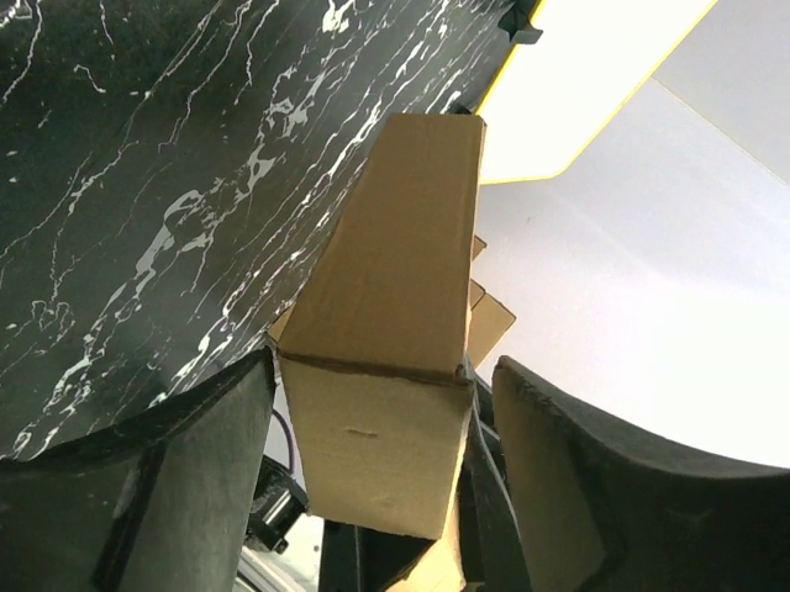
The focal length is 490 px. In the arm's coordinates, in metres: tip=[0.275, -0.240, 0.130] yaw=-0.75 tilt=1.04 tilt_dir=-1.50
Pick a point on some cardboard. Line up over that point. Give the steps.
Cardboard: pixel (374, 336)
Spot straight below the gripper: (106, 138)
Gap right in the picture ≈ 0.006 m
Gap up in the picture ≈ 0.023 m, after correcting for the viewing angle (in raw pixels, the point is below the landing spot)
Picture right, in the arm's axes = (cos(yaw), sin(yaw)) = (cos(-0.75), sin(-0.75)) = (0.732, -0.682)
Picture up, in the arm's axes = (-sin(yaw), cos(yaw)) = (0.682, 0.732)
Move = gap right * picture right + gap up * picture up = 0.006 * (0.732, -0.682) + 0.023 * (0.682, 0.732) = (0.020, 0.013) m
Target = tip + move = (0.275, -0.240) + (0.020, 0.013) = (0.295, -0.227) m
Length of the move = sqrt(0.020^2 + 0.013^2) = 0.024 m
Lined up to begin with (within 0.02 m)? 0.024 >= 0.02, so no
